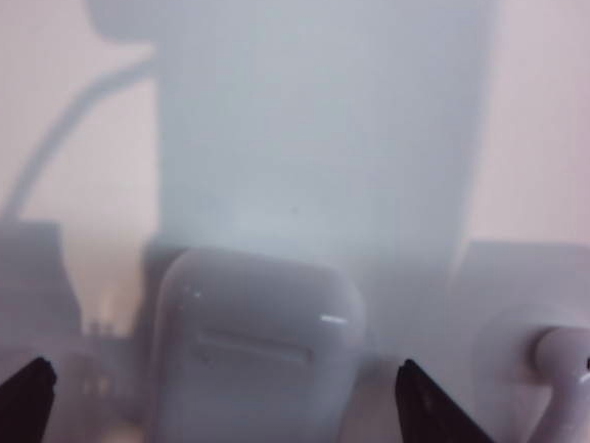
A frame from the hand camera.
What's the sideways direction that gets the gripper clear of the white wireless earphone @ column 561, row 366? Left
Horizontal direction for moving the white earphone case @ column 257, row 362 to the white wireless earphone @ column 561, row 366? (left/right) Right
